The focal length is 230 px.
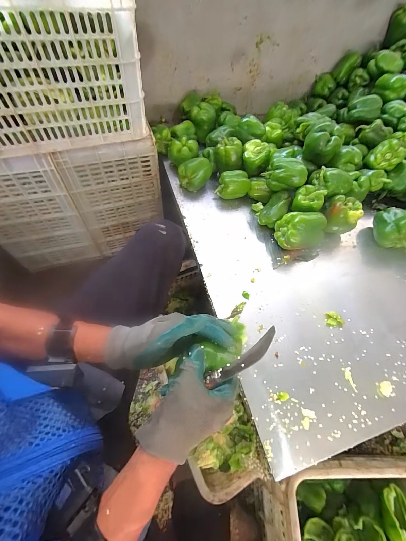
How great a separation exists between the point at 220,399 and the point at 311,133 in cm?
74.2

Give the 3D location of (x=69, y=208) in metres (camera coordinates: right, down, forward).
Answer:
(-0.436, -0.202, 0.752)

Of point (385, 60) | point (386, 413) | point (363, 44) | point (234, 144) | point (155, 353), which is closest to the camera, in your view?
point (155, 353)

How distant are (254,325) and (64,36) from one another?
69.6 centimetres

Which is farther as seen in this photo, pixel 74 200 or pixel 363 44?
pixel 363 44

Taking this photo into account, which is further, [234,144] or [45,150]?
[234,144]

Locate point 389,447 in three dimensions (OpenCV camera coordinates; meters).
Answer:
(0.577, 0.548, 0.713)

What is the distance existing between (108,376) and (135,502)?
21.7 centimetres

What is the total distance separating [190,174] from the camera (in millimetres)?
677

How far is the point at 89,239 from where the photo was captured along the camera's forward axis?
0.882 m

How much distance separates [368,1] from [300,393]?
4.427ft

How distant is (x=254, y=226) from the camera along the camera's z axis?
69.1 cm

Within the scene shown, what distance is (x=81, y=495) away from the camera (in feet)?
0.854

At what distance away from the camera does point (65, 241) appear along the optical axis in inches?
33.62

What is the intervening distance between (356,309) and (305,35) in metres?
1.017

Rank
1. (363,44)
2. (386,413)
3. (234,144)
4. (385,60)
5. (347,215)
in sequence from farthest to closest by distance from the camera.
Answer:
1. (363,44)
2. (385,60)
3. (234,144)
4. (347,215)
5. (386,413)

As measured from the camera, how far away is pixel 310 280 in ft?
1.932

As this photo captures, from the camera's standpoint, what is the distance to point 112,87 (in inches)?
21.30

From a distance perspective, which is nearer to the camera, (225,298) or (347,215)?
(225,298)

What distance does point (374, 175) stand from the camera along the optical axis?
707mm

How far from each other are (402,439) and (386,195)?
784 mm

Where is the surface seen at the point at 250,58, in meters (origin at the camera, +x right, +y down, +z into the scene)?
(0.176, -0.795, 0.863)

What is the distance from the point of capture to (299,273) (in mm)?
597
